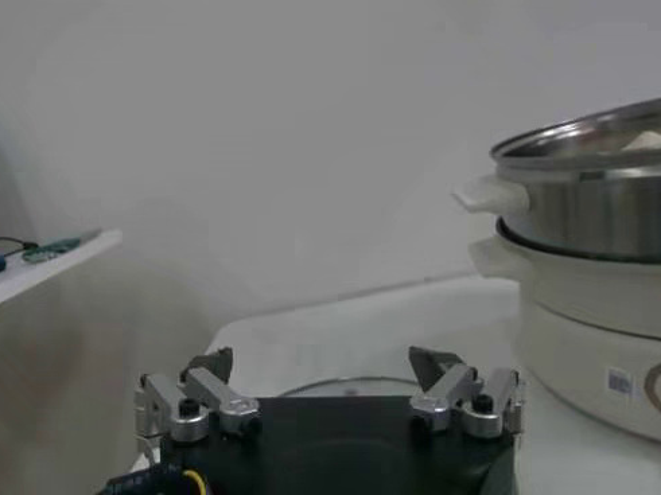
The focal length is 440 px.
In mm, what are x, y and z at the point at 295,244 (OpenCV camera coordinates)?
(-60, -5, 731)

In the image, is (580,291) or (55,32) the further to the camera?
(55,32)

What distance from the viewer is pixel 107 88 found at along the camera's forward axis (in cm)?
68.3

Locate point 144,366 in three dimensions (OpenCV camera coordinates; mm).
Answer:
(-352, 225, 809)

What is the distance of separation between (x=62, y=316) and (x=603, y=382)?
0.84 metres

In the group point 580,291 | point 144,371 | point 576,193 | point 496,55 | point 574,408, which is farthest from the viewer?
point 144,371

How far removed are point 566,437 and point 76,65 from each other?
2.639ft

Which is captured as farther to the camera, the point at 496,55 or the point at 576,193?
the point at 496,55

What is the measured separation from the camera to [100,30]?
2.171ft

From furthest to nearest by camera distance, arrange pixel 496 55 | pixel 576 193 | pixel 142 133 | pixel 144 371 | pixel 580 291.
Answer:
pixel 144 371 > pixel 142 133 > pixel 496 55 > pixel 580 291 > pixel 576 193

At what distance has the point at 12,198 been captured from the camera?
740 millimetres

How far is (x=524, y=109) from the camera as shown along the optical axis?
0.66m

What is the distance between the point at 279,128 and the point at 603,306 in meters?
0.51

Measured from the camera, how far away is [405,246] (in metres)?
0.72

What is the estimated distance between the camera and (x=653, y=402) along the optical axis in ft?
1.03

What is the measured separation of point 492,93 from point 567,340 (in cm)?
42.1

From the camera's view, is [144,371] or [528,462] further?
[144,371]

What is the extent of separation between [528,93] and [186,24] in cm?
51.3

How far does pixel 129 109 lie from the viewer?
0.69 meters

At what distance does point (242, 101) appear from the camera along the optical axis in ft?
2.22

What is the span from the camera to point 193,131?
2.273 feet

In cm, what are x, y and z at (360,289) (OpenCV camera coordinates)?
(4.7, 7.1, 74.4)

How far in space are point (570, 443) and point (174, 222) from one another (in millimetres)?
622
